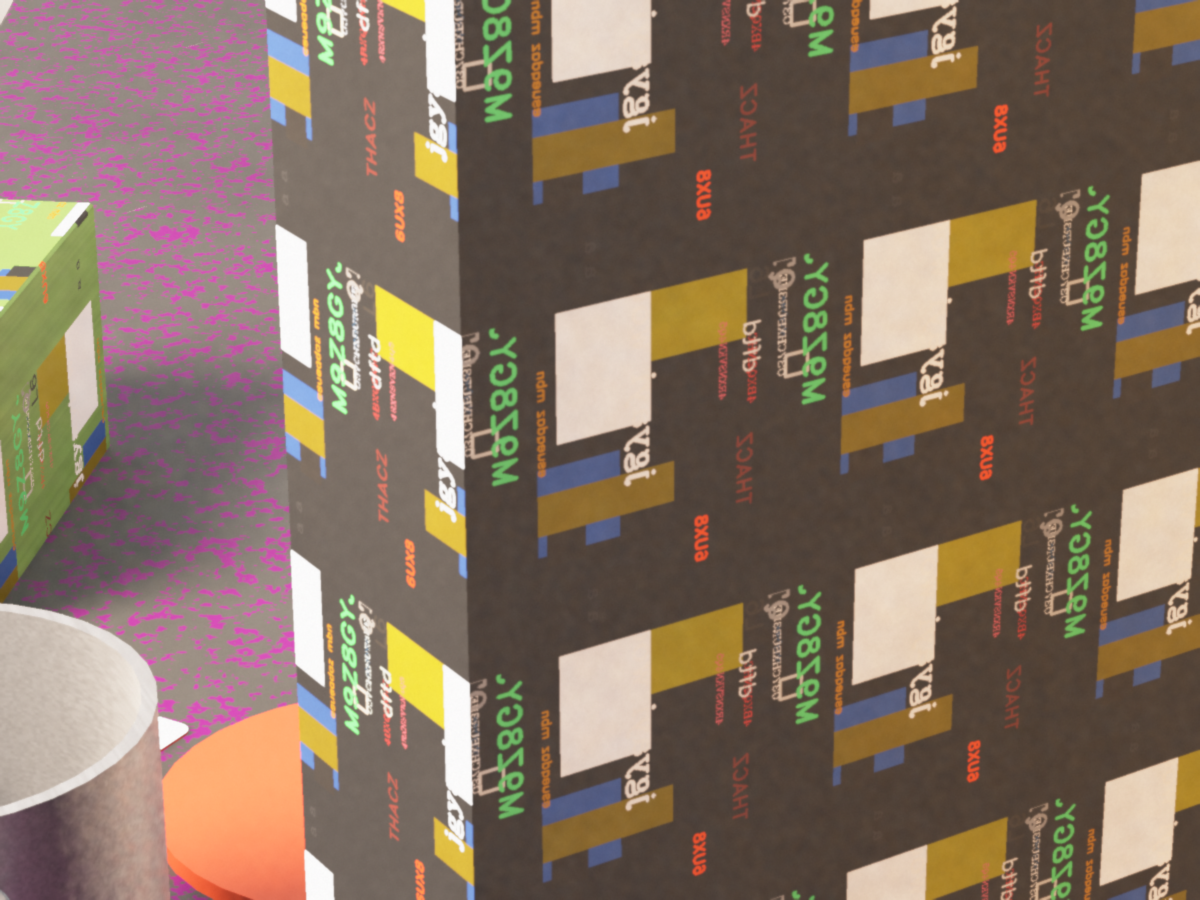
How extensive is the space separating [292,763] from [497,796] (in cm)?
29.0

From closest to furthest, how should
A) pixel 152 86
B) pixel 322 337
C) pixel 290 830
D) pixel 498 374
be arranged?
pixel 498 374, pixel 322 337, pixel 290 830, pixel 152 86

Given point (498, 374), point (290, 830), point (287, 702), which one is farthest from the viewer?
point (287, 702)

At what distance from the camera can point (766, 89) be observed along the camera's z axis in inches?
19.27

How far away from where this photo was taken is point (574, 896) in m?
0.521

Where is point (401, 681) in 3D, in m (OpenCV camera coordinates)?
(-0.030, 0.034, 0.515)

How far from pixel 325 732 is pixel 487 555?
6.6cm

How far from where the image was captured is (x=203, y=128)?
4.025 feet

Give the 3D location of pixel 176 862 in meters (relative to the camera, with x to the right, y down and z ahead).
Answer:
(-0.092, 0.090, 0.752)

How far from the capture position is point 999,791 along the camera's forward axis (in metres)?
0.565

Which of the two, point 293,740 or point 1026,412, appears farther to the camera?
point 293,740

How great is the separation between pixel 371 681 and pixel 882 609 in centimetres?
8.0

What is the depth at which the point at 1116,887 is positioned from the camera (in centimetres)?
58.9

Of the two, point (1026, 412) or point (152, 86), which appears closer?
point (1026, 412)

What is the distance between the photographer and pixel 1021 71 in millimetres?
515

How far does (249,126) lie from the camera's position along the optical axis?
4.031 ft

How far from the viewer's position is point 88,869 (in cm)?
62.0

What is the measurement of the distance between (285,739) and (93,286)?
0.191 metres

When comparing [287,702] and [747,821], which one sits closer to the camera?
[747,821]

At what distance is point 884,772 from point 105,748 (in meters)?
0.190

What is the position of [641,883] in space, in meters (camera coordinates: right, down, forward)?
(0.006, 0.066, 0.528)

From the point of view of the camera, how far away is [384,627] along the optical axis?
0.516 meters

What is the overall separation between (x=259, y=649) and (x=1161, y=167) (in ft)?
1.214
